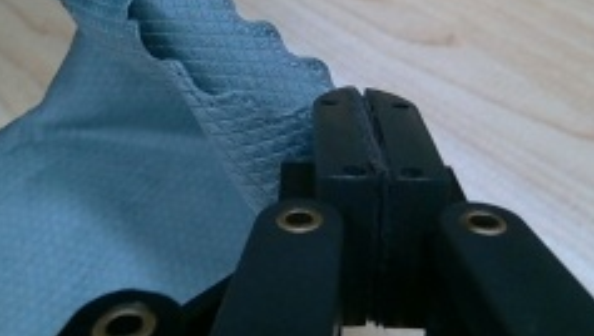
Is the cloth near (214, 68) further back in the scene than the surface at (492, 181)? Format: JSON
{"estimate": false}
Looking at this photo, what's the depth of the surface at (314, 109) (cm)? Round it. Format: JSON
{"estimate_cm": 10}
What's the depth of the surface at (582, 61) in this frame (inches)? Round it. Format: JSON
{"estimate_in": 7}
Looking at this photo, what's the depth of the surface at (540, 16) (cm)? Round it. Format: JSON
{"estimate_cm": 20}
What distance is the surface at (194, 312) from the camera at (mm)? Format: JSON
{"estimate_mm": 66}
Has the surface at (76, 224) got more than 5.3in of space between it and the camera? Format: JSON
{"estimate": true}
